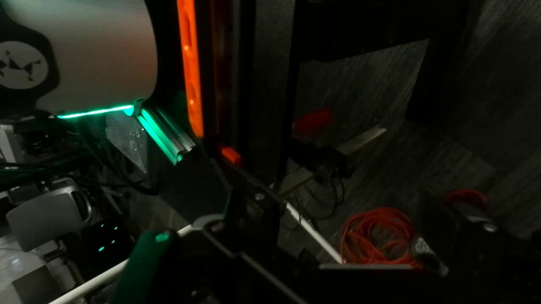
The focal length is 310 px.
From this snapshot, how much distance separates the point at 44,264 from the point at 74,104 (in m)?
5.23

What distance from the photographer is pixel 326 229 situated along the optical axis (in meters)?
1.50

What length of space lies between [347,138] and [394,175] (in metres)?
0.22

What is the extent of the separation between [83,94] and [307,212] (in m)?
1.35

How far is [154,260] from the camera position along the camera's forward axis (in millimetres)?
95

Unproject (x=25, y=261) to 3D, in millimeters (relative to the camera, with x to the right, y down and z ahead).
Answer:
(-3334, 1459, 4202)

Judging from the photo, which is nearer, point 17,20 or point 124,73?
point 17,20

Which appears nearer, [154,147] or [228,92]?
[228,92]

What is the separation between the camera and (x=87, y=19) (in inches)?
10.56

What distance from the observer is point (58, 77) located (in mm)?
275

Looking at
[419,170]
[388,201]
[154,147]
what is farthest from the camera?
[388,201]

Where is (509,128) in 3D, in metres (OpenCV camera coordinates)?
(0.662, -0.071, 0.866)

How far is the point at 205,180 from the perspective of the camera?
0.40m

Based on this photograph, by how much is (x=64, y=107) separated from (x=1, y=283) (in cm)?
523.8

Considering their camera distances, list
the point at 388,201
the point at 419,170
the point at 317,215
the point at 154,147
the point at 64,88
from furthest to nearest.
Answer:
the point at 317,215
the point at 388,201
the point at 419,170
the point at 154,147
the point at 64,88

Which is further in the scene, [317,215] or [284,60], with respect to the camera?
[317,215]

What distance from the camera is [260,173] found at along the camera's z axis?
0.32 metres

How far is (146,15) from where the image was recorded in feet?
0.95

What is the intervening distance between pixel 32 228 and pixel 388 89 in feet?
13.07

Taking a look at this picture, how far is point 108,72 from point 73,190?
414.3 cm

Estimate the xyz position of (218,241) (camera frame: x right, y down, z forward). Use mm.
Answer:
(-18, 30, 107)

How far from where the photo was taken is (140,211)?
371.2 cm

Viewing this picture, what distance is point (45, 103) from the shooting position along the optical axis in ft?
0.94
